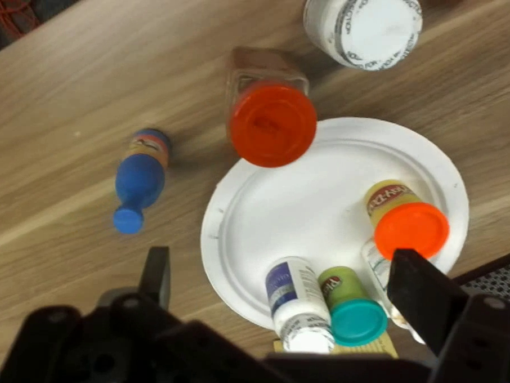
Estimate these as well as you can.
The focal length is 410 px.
> Mirror this picture across its horizontal midline: is the teal-lidded cup at column 357, row 311 now right or left of centre?
right
> If a cover slid in from the right edge of the image, would the red lid at column 272, row 123 be hidden before or after the teal-lidded cup at column 357, row 311?
after
> Suppose something hits the red lid at column 272, row 123 on the side next to the orange-lidded cup at column 410, row 224. Does the red lid at column 272, row 123 move right or left in the image?
left
> Starting from the middle of the photo, should the arm slide right or left to touch the orange-lidded cup at column 410, row 224?
right
